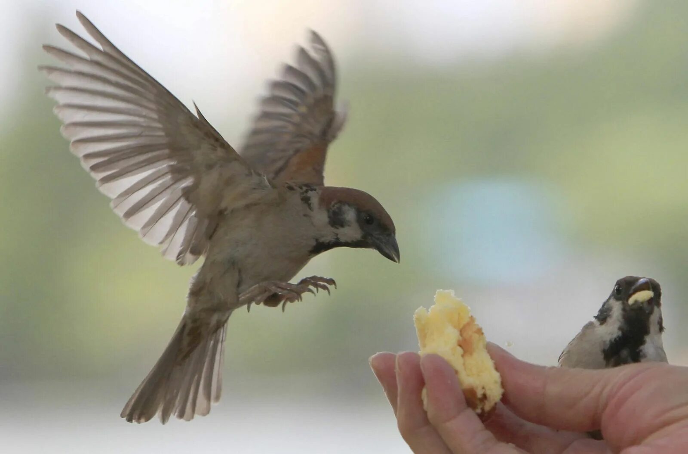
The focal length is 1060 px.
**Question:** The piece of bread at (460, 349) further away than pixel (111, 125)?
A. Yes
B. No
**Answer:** B.

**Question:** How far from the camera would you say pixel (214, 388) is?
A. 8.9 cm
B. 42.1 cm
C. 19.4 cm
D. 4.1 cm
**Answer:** B.

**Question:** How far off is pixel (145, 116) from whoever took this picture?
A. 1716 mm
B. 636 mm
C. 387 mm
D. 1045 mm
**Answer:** C.

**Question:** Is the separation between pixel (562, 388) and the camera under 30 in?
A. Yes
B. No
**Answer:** A.

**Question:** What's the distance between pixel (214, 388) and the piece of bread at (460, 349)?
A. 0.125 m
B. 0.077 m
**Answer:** A.

